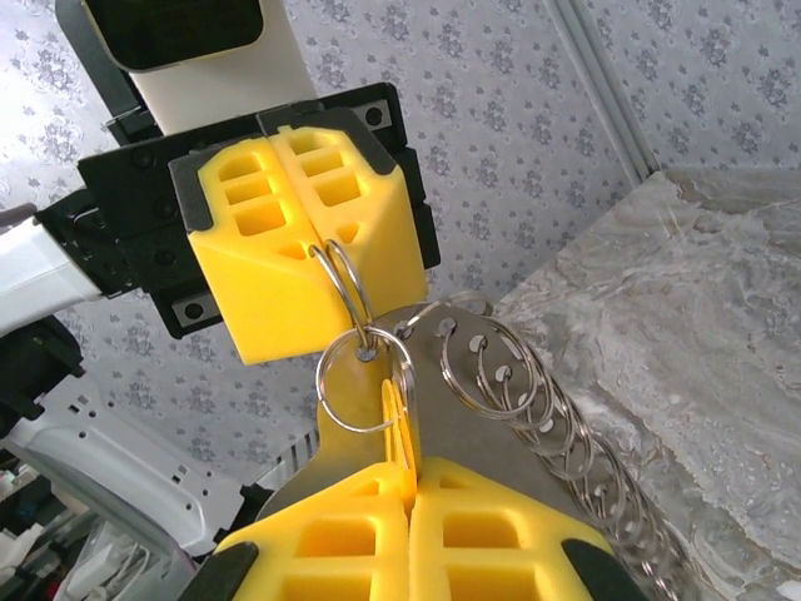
Q: Find the depth of the flat grey metal plate located at x=482, y=440. Reply in plain English.
A: 0.104 meters or so.
Q: What's the planar correction from the current tool axis to the flat grey metal plate located at x=482, y=440? Reply in plain English.
A: Roughly 0.016 meters to the right and 0.001 meters up.
